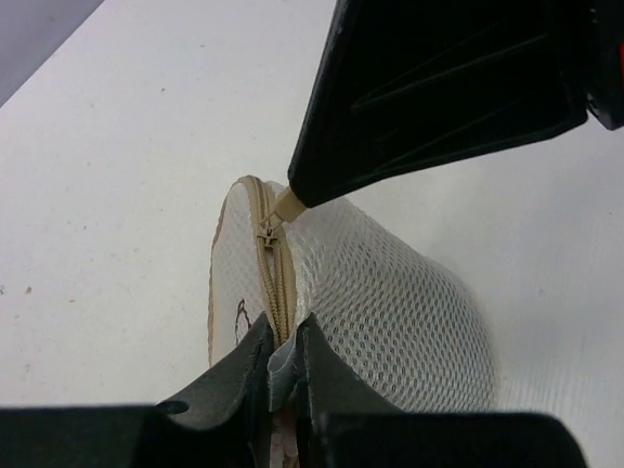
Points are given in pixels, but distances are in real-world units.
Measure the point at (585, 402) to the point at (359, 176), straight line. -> 246 mm
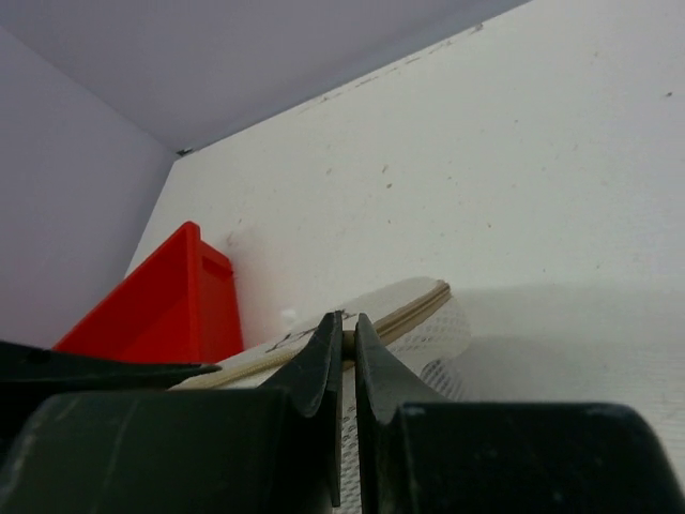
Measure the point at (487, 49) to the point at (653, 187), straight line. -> 255 mm
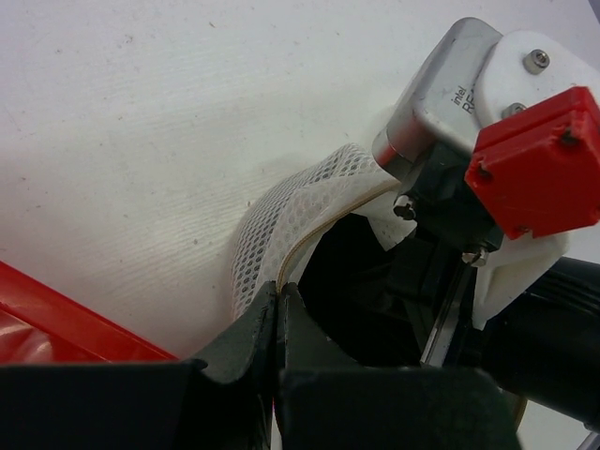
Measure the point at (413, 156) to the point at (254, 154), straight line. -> 182 mm
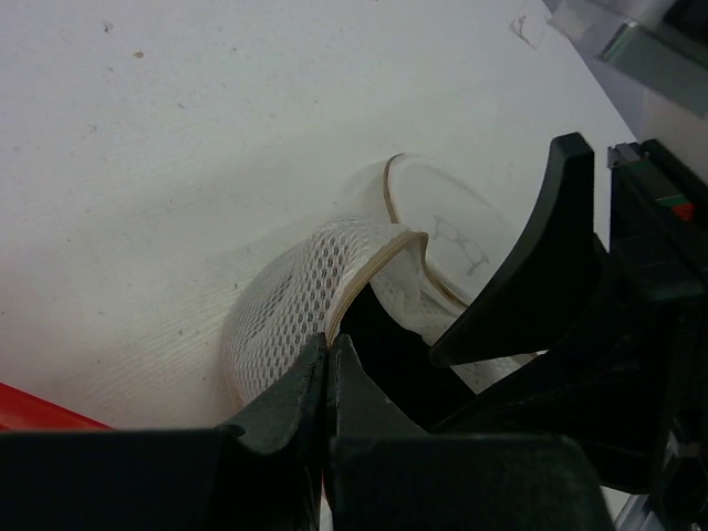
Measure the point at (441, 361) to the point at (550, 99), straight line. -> 439 mm
